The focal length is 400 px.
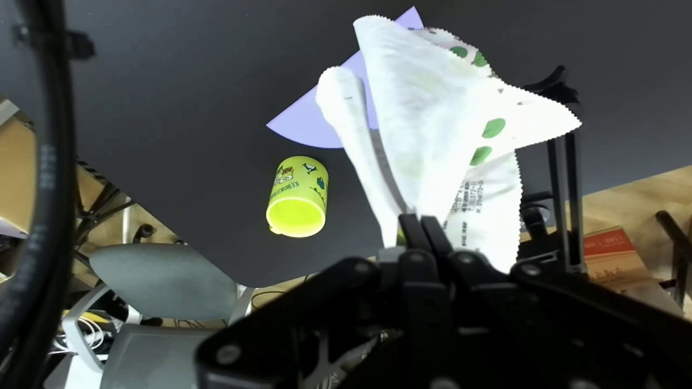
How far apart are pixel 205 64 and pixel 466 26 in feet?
1.10

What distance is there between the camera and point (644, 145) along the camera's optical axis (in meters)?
0.60

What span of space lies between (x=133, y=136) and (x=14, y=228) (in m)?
1.01

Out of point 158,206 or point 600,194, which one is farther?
point 600,194

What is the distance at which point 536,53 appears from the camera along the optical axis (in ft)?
1.65

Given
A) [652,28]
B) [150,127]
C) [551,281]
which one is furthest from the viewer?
[150,127]

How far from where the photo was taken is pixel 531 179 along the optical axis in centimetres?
65.4

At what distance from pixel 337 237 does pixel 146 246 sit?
0.98 meters

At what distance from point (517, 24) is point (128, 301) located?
5.393 ft

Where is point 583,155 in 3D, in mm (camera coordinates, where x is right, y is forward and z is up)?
(365, 616, 63)

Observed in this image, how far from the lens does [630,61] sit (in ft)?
1.67

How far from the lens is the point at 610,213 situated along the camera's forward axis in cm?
183.4

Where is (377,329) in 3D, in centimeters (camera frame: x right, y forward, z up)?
(0.9, 12.5, -4.2)

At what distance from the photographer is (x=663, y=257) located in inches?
79.84

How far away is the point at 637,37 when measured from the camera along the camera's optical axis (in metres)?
0.48

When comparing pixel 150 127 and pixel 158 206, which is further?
pixel 158 206

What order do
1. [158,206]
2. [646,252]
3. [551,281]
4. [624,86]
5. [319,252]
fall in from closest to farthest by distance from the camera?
[551,281] → [624,86] → [158,206] → [319,252] → [646,252]

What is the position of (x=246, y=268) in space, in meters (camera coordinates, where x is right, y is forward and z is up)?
(-0.219, 0.849, -0.155)

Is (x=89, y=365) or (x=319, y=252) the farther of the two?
(x=89, y=365)

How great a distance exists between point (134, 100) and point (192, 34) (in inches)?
5.71

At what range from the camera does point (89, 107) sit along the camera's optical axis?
0.58 meters

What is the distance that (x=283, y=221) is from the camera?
24.16 inches

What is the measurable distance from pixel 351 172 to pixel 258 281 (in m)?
0.39
